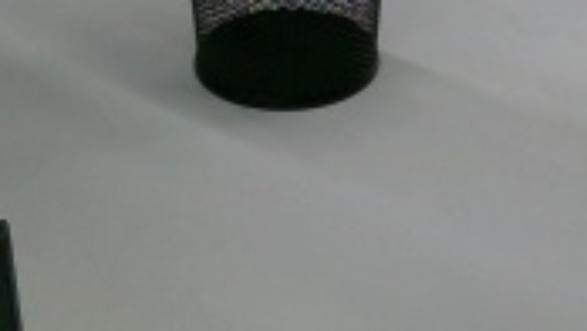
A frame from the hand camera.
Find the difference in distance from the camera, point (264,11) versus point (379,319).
Roughly 6.9 centimeters farther from the camera.
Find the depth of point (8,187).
Depth: 26.7 centimeters.
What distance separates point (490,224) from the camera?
I'd estimate 24.6 centimeters.
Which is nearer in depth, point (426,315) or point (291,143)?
Point (426,315) is nearer.
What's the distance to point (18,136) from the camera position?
Roughly 29.4 centimeters.
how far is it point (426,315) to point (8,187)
Somewhere around 15.7 centimeters.
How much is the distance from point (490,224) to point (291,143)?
Approximately 8.3 centimeters.
